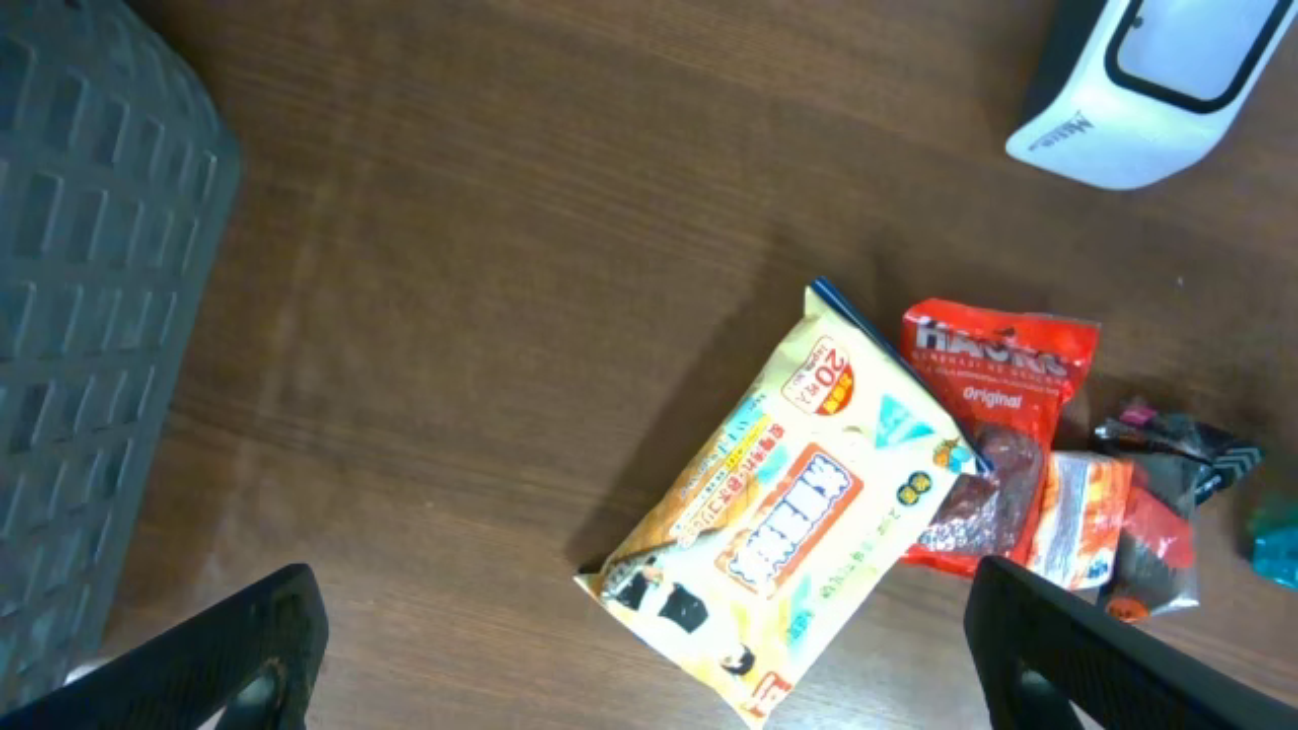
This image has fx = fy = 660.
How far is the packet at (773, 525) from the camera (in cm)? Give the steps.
Physical size ≈ 19.7 cm
Endpoints: (669, 655), (903, 365)
Size in the image = √((903 - 669)² + (655 - 365)²) = 373 px
Distance = focal length · physical size / size in the image = 660 · 19.7 / 373 = 34.9 cm
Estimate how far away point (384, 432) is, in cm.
36.4
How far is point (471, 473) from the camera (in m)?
0.369
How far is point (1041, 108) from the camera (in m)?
0.358
